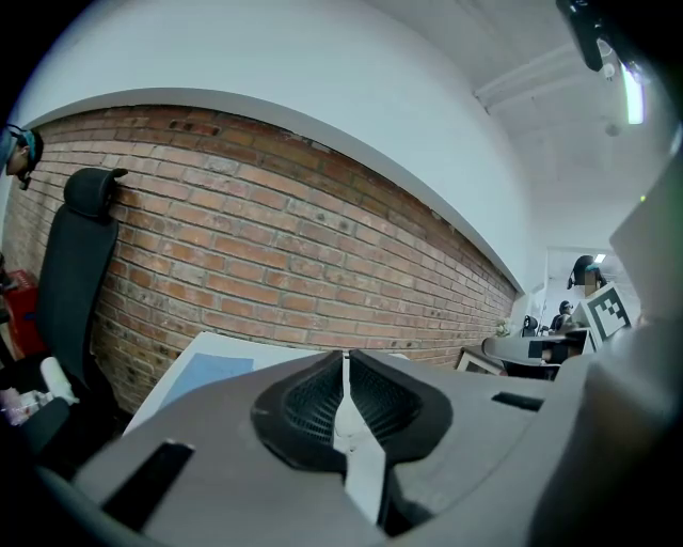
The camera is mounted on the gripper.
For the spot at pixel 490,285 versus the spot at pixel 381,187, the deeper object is the spot at pixel 490,285.
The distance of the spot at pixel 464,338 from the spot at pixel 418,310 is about 25.5in.
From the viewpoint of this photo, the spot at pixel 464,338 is 38.2in away.
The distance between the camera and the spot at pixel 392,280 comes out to 25.8in.
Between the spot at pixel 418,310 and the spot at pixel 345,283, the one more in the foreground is the spot at pixel 345,283.
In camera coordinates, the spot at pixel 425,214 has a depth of 27.3in.
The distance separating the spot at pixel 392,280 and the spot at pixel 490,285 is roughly 43.7in.
